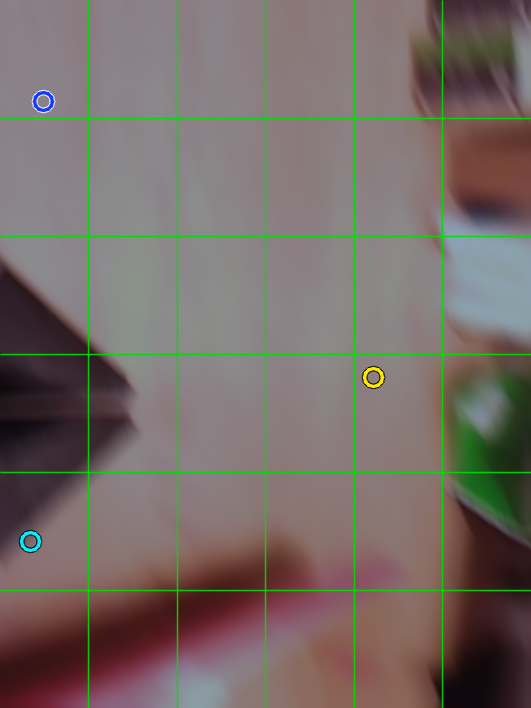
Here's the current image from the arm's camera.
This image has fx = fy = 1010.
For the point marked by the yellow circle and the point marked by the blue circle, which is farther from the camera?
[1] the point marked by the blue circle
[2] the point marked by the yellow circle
[2] the point marked by the yellow circle
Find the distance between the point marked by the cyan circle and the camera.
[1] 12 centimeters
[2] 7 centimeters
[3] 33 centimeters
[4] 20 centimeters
[3] 33 centimeters
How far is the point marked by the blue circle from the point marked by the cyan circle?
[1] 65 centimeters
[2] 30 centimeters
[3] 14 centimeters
[3] 14 centimeters
